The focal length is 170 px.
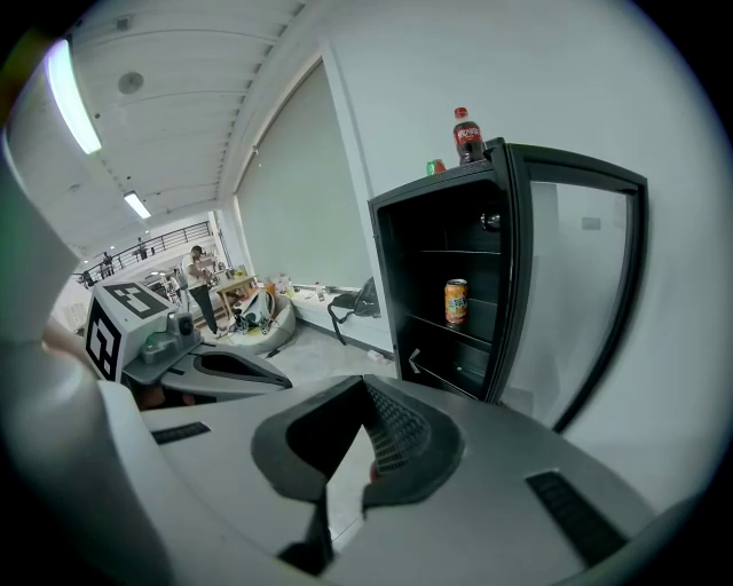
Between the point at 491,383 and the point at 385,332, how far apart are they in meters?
0.989

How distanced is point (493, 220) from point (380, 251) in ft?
1.046

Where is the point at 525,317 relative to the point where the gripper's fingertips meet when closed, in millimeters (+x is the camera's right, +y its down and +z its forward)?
(253, -12, 105)

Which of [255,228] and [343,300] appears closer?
[343,300]

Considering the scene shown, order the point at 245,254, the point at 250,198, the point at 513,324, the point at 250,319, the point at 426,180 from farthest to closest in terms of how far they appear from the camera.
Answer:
the point at 245,254
the point at 250,198
the point at 250,319
the point at 426,180
the point at 513,324

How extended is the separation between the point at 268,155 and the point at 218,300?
9.045 feet

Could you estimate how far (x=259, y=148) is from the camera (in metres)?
1.671

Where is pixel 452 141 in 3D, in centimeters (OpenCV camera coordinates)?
(31.2, -54.1, 47.0)

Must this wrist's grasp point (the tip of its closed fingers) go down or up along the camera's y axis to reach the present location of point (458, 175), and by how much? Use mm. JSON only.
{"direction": "up", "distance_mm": 264}

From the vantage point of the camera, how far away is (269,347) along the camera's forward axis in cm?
170.6

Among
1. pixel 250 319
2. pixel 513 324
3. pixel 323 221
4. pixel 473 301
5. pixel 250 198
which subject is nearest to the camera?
pixel 513 324

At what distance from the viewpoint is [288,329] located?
188.9 centimetres

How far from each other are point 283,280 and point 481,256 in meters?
2.516

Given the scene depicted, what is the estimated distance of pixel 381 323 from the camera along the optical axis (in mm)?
1233

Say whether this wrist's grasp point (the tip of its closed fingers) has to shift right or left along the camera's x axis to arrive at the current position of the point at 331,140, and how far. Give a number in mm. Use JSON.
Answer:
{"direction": "left", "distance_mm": 242}

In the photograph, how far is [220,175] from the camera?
91.86 inches

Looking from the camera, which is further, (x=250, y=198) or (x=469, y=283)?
(x=250, y=198)

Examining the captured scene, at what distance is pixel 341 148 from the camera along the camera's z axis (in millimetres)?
968

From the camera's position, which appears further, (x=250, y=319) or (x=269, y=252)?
(x=269, y=252)

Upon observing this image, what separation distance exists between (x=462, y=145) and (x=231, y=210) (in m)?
4.435

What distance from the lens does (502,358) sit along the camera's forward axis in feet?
0.811

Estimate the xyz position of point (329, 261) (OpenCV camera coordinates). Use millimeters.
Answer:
(-348, -276, 1579)

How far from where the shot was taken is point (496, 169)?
0.177 metres

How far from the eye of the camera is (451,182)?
0.907ft

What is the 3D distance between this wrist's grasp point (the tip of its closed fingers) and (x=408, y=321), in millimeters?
551

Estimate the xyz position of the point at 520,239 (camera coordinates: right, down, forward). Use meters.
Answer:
(0.203, -0.068, 0.179)

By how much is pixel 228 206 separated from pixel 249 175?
1591 millimetres
